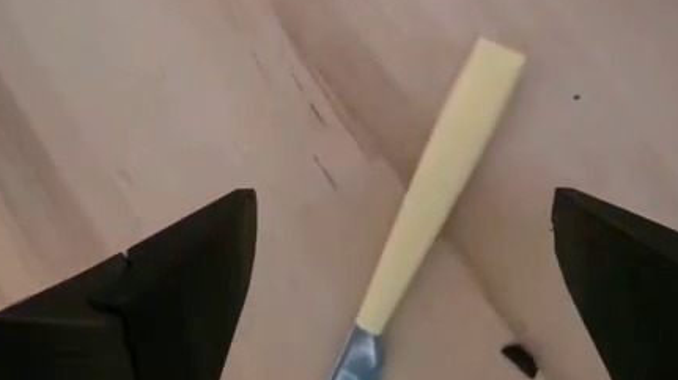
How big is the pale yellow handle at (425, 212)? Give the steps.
Actual size ≈ 11.0 cm
Edge pixels: (371, 331), (501, 47)
Size in the image = sqrt((501 - 371)^2 + (331 - 47)^2) = 312 px
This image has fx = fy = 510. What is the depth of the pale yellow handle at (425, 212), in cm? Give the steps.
Distance = focal length * actual size / size in the image = 510 * 11.0 / 312 = 18.0 cm
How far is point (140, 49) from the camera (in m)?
0.21
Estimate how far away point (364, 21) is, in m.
0.19
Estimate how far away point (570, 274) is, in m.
0.10
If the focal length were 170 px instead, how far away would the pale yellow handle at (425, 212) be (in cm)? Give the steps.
Distance = focal length * actual size / size in the image = 170 * 11.0 / 312 = 6.0 cm
